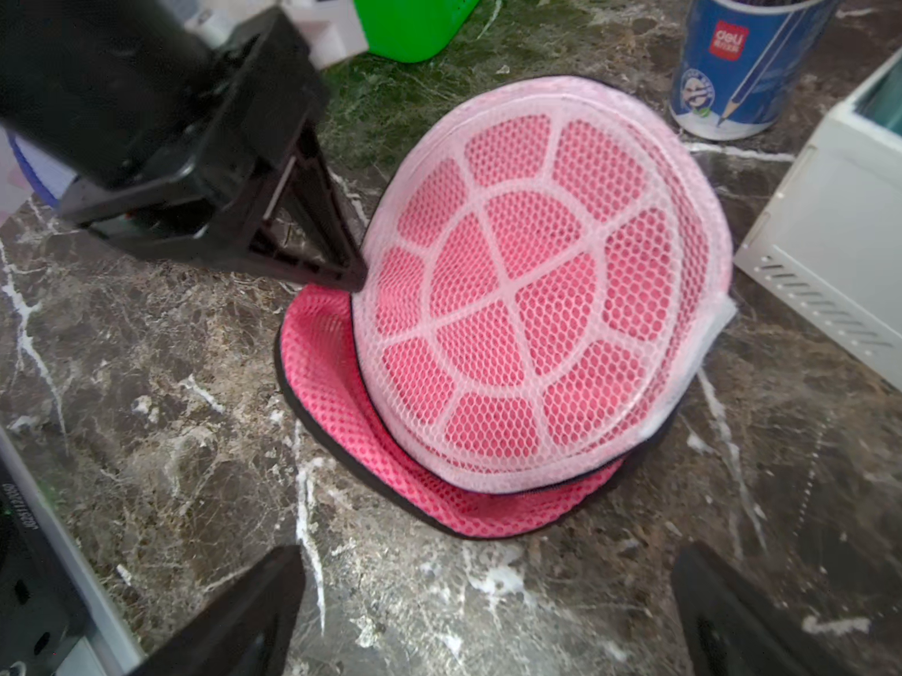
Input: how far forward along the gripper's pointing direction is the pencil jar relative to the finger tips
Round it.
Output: 16 centimetres
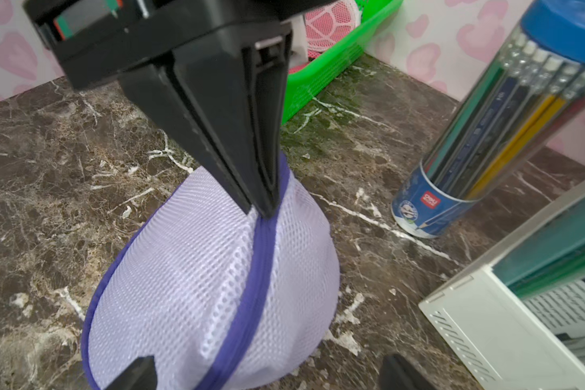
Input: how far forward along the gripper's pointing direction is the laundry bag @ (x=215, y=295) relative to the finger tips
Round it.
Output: 3 centimetres
